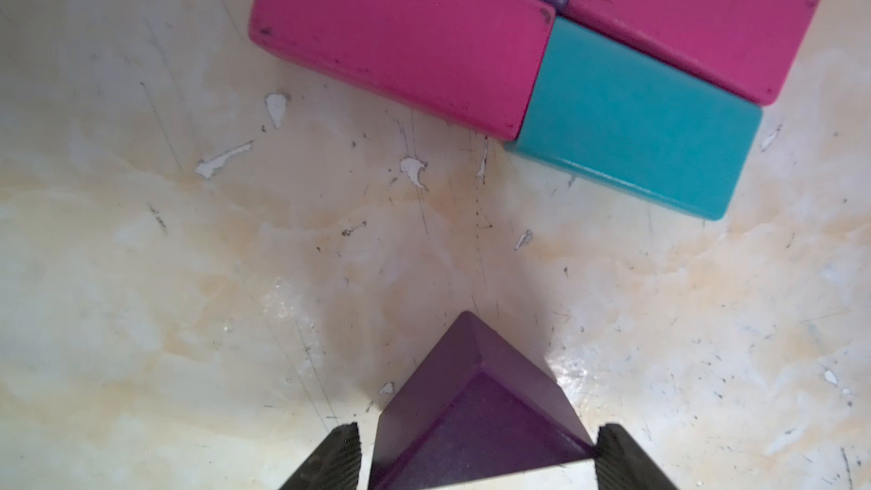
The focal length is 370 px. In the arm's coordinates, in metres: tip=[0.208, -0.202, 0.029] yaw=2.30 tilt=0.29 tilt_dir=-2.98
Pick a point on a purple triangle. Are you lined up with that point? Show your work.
Purple triangle: pixel (472, 419)
Where the gripper would land: (473, 448)
Error right in the picture ≈ -0.002 m
Error up in the picture ≈ 0.015 m
Picture right, in the arm's axes = (cos(yaw), sin(yaw)) = (cos(2.30), sin(2.30)) = (-0.666, 0.746)
Picture up, in the arm's axes = (-sin(yaw), cos(yaw)) = (-0.746, -0.666)
Move = error right * picture right + error up * picture up = -0.002 * (-0.666, 0.746) + 0.015 * (-0.746, -0.666) = (-0.010, -0.011) m
Target = tip + move = (0.208, -0.202) + (-0.010, -0.011) = (0.198, -0.213) m
Distance to move = sqrt((-0.010)^2 + (-0.011)^2) = 0.015 m
Lined up (within 0.02 m)? 0.015 < 0.02, so yes
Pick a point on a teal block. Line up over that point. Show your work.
Teal block: pixel (635, 137)
Where the gripper would land: (473, 448)
Error right in the picture ≈ 0.042 m
Error up in the picture ≈ 0.074 m
Picture right, in the arm's axes = (cos(yaw), sin(yaw)) = (cos(2.30), sin(2.30)) = (-0.666, 0.746)
Picture up, in the arm's axes = (-sin(yaw), cos(yaw)) = (-0.746, -0.666)
Move = error right * picture right + error up * picture up = 0.042 * (-0.666, 0.746) + 0.074 * (-0.746, -0.666) = (-0.083, -0.018) m
Target = tip + move = (0.208, -0.202) + (-0.083, -0.018) = (0.125, -0.220) m
Distance to move = sqrt((-0.083)^2 + (-0.018)^2) = 0.085 m
Already lined up (within 0.02 m)? 0.085 >= 0.02, so no
